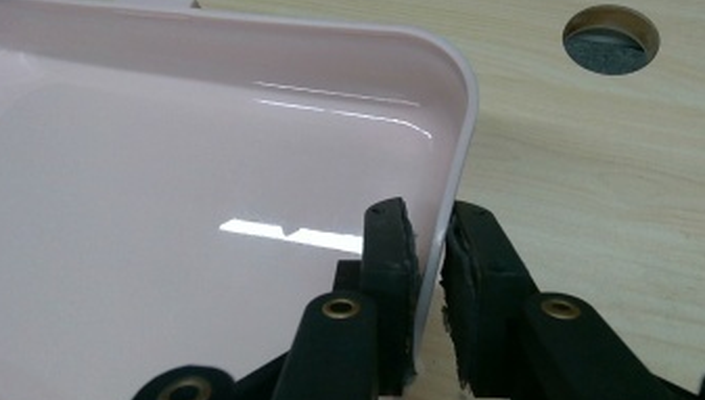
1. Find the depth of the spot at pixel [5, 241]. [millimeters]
204 mm
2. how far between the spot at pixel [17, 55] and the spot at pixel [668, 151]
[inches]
12.4 in
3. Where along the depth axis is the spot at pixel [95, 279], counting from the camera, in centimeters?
18.8 cm
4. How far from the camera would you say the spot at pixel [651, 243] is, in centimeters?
19.3 cm
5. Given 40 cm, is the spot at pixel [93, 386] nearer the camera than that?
yep
